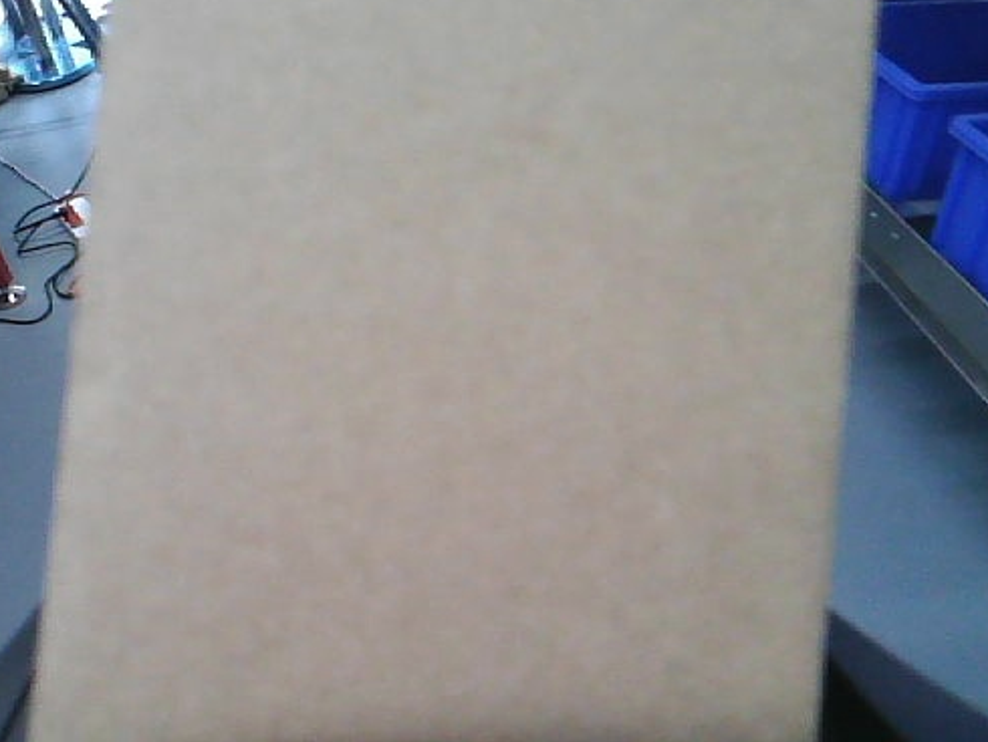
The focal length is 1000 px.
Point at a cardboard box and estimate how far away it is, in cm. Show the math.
Pixel: (458, 369)
Edge pixels: (73, 357), (840, 421)
Apparent span = √((840 − 73)² + (421 − 357)²) = 770 px
Physical span ≈ 5.6 cm
Depth = focal length × physical span ÷ apparent span = 1000 × 5.6 ÷ 770 = 7.3 cm
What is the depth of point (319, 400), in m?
0.072
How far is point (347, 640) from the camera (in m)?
0.072
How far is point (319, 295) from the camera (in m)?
0.072
